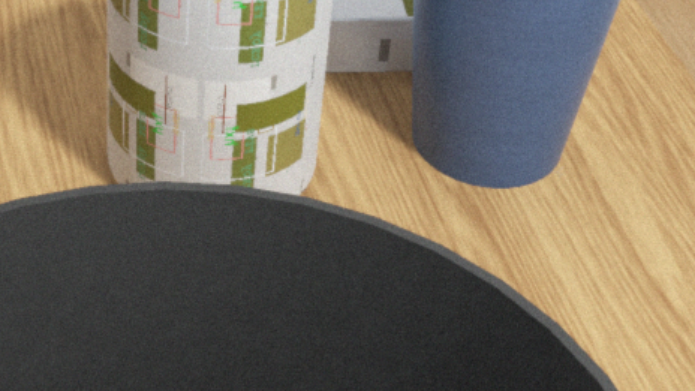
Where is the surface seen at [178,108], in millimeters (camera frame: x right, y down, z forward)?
(-54, -28, 504)

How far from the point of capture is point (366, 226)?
37.5cm

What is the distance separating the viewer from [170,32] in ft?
1.595

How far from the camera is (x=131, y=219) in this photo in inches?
14.97

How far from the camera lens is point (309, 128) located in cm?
53.3

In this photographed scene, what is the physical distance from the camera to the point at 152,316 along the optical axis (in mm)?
402

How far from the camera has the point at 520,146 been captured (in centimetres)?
55.4

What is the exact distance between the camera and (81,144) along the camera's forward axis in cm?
56.7

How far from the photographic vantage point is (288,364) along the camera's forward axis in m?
0.411

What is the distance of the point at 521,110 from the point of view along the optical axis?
0.541 metres
